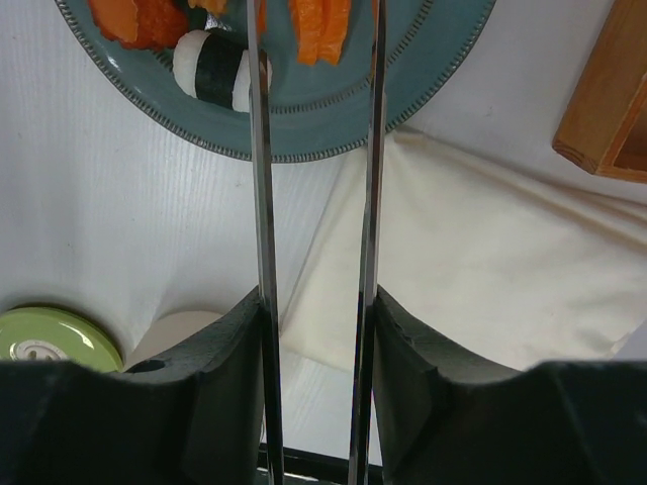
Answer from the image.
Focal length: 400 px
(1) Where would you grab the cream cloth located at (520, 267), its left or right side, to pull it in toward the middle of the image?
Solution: Left.
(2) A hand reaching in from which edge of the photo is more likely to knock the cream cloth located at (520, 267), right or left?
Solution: Right.
